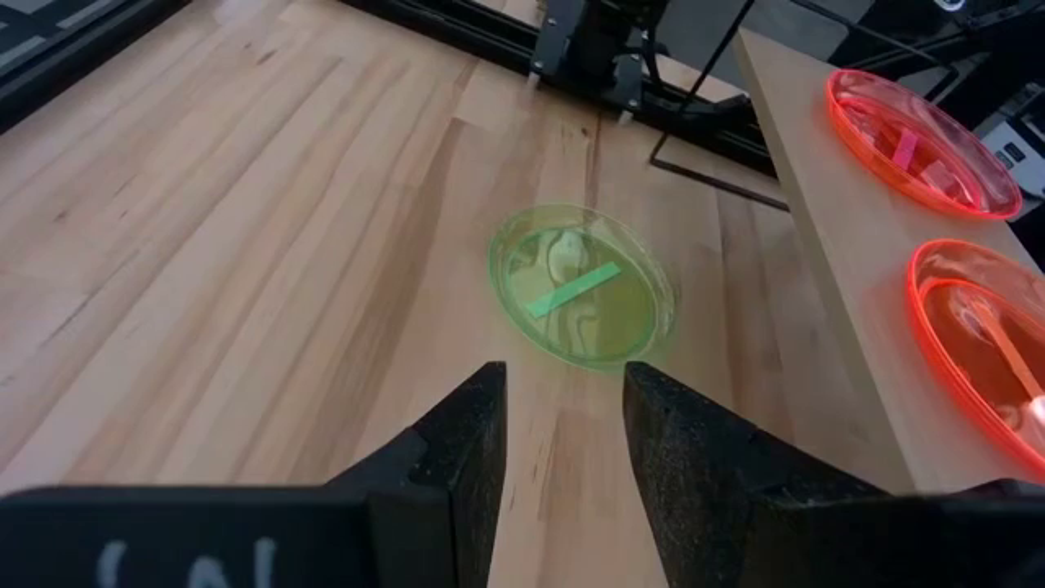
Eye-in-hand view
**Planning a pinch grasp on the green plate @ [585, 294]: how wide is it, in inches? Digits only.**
6.0

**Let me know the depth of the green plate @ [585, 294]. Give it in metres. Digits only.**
0.414

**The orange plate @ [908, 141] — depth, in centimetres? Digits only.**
39.1

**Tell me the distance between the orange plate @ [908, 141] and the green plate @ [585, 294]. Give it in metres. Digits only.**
0.267

